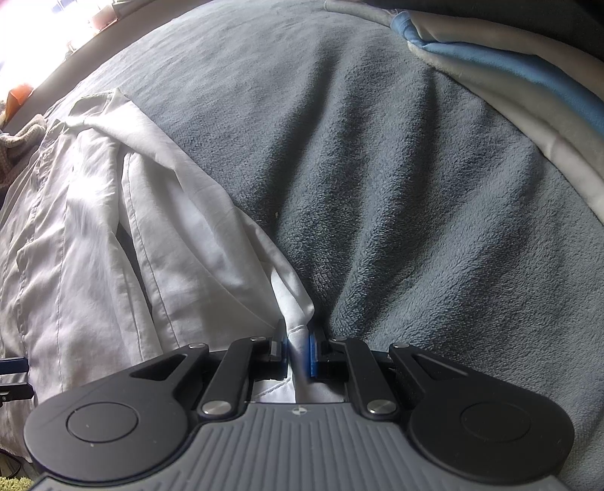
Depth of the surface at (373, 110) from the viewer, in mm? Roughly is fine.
~201 mm

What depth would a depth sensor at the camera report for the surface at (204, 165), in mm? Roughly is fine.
~212 mm

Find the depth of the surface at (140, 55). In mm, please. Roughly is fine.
~488 mm

